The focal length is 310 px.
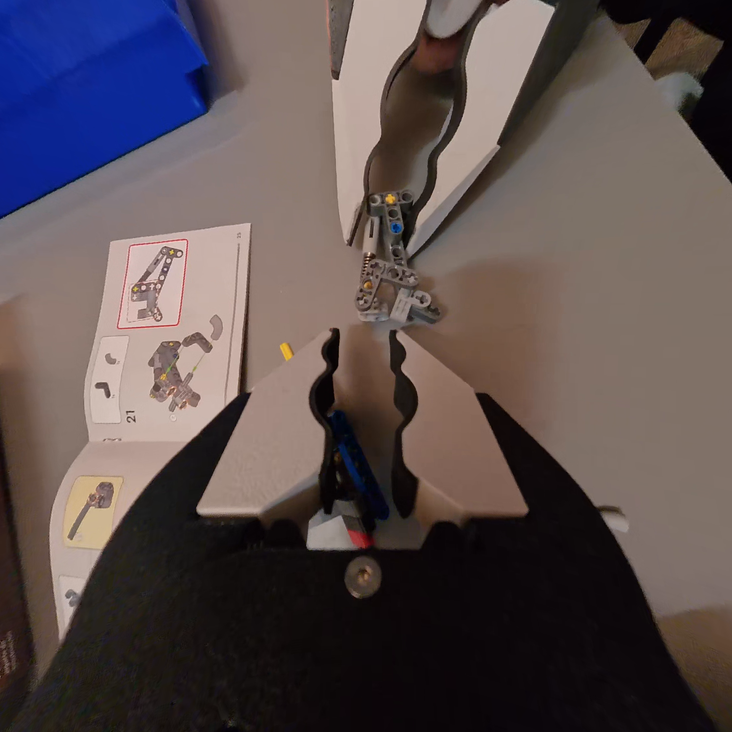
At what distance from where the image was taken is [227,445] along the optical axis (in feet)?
0.256

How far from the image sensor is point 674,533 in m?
0.136

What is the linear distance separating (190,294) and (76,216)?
0.384 ft

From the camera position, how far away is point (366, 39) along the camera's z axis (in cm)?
11.3

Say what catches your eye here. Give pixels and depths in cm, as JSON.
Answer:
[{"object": "blue-beamed assembly", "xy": [352, 463], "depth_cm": 14.3}]

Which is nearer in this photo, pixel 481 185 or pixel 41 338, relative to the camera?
pixel 481 185

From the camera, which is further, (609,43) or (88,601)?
(609,43)

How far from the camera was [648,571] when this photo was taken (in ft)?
0.445

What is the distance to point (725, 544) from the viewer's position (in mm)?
132

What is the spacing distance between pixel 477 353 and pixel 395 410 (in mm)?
52

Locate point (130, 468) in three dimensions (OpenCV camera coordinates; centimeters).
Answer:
(-13.4, 5.8, 17.5)

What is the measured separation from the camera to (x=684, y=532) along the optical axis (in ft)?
0.444

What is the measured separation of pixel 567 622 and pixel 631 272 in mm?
172

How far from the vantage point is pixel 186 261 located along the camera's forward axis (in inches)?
7.81

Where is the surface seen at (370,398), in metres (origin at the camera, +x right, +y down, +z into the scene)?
(0.003, 0.018, 0.167)

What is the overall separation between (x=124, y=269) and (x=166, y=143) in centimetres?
9.4

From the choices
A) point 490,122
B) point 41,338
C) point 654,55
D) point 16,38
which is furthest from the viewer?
point 654,55

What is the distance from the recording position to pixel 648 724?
37 mm
